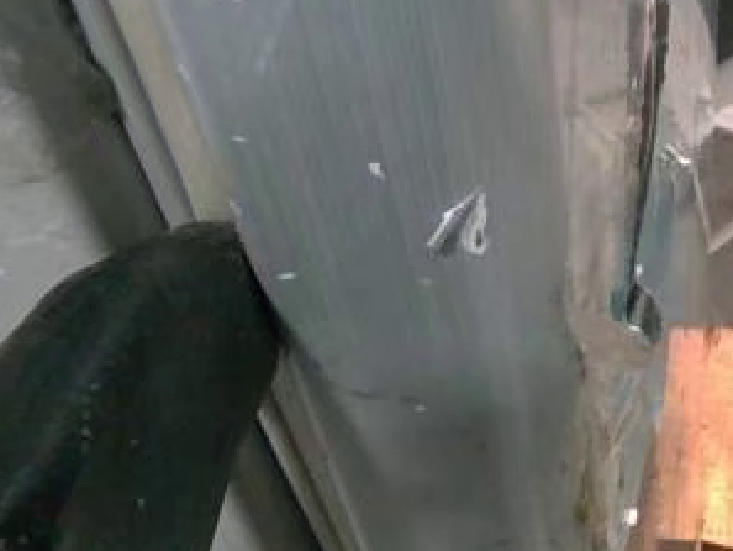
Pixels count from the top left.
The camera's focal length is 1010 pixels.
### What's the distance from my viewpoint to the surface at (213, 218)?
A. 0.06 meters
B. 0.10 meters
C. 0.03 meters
B.

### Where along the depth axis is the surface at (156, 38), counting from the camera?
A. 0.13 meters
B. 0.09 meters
B.

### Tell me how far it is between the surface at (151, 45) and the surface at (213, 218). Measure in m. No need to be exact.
0.02 meters

